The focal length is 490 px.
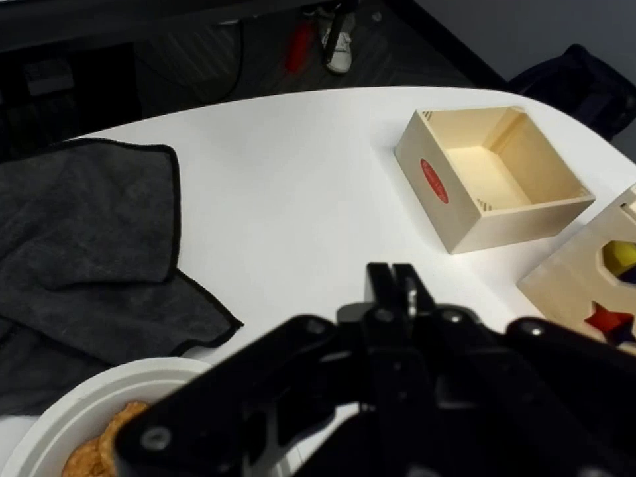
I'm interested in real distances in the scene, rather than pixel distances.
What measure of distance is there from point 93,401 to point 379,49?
1924 mm

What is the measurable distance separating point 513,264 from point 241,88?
1397 millimetres

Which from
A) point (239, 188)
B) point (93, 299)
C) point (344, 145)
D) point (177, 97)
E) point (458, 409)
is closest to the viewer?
point (458, 409)

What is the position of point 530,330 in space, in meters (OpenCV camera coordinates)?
(0.051, 0.022, 0.121)

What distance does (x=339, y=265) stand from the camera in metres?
0.422

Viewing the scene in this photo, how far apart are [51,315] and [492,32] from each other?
188.6 centimetres

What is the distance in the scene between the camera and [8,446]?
11.35 inches

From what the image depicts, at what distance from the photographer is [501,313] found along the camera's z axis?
433 mm

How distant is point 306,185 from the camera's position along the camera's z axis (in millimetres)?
465

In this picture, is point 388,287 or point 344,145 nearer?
point 388,287

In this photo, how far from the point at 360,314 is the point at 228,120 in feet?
1.280

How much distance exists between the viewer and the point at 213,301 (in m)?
0.368

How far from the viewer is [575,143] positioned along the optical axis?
1.981 feet

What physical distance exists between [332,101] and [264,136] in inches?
4.11

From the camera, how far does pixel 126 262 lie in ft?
1.126

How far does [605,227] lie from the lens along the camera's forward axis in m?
0.368

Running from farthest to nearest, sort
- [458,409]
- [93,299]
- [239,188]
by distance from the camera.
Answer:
[239,188] > [93,299] > [458,409]

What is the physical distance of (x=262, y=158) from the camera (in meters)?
0.472

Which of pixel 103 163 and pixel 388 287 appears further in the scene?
pixel 103 163

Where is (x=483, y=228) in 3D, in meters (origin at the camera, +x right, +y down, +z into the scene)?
(0.143, -0.009, 0.429)

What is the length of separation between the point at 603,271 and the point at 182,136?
0.381m

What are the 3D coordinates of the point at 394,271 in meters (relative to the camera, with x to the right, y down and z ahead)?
(0.025, 0.011, 0.159)

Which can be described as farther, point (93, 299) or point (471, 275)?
point (471, 275)
